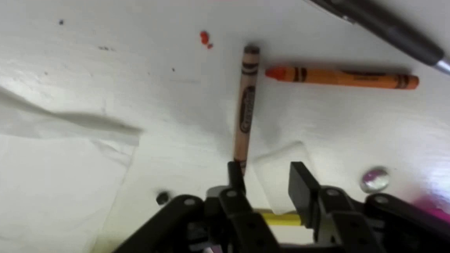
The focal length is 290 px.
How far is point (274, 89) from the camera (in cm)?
15.5
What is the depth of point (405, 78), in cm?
15.5
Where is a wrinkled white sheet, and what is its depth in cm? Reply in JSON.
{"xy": [41, 187], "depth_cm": 17.5}
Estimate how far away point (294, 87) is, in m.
0.155
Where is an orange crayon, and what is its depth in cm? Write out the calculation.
Position in the image: (350, 78)
Edges: (265, 72), (418, 83)
Size in pixels = sqrt((418 - 265)^2 + (83 - 72)^2) = 153 px
Real size ≈ 8.5 cm
Depth = focal length * real size / size in pixels = 290 * 8.5 / 153 = 16.1 cm
